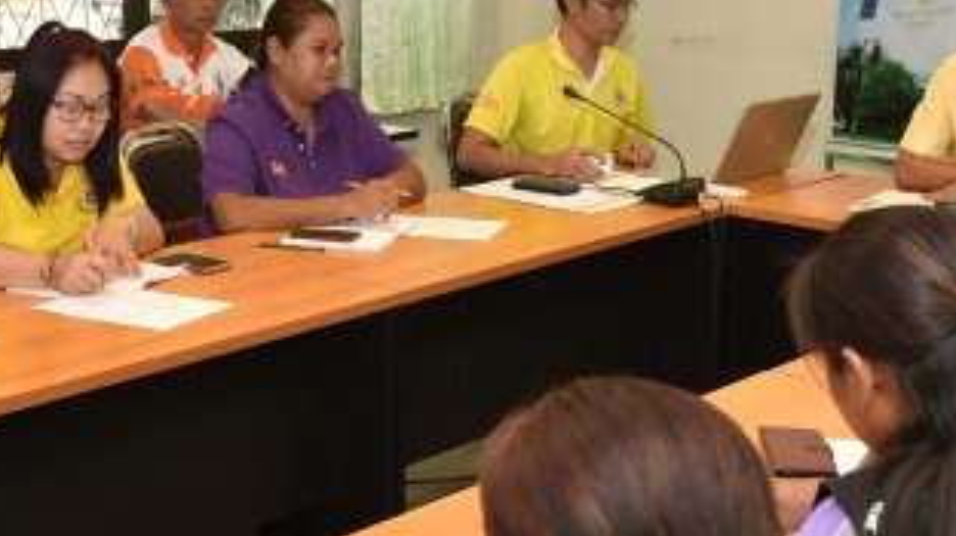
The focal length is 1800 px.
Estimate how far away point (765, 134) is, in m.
4.746
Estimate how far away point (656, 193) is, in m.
4.420
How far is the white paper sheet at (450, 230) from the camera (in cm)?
402.3
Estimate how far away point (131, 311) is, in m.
3.210
